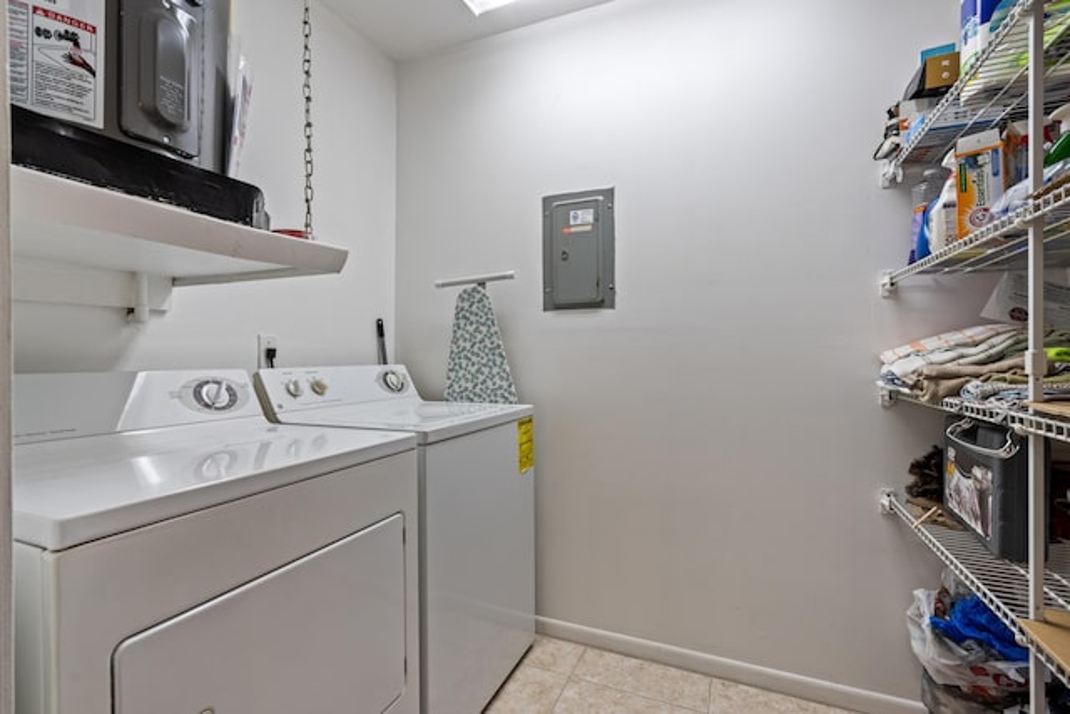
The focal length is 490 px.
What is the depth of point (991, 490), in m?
1.013
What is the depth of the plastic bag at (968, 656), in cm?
124.8
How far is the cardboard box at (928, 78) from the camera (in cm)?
132.5
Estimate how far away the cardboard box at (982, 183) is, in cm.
114.3
